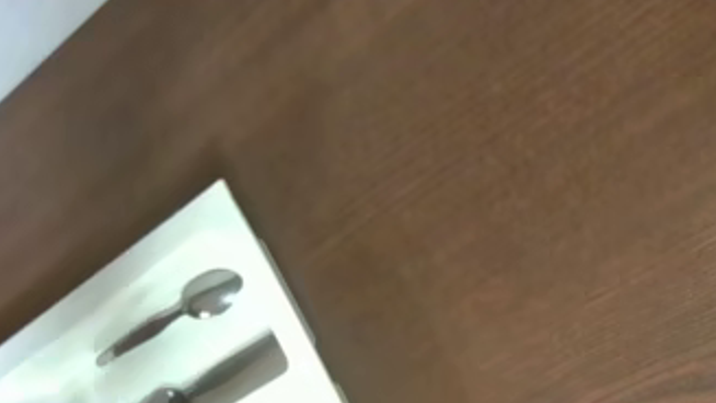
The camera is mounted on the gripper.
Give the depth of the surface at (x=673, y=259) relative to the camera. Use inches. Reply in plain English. In camera coordinates, the surface at (x=673, y=259) has a depth of 13.9 inches.
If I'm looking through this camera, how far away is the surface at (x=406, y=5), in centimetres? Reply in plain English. The surface at (x=406, y=5) is at a depth of 42.8 centimetres.
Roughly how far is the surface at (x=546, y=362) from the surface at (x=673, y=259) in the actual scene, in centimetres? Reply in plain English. Measured in 3D, the distance from the surface at (x=546, y=362) to the surface at (x=673, y=259) is 9.1 centimetres.
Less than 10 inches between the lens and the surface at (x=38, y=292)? no
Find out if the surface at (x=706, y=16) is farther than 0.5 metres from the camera no
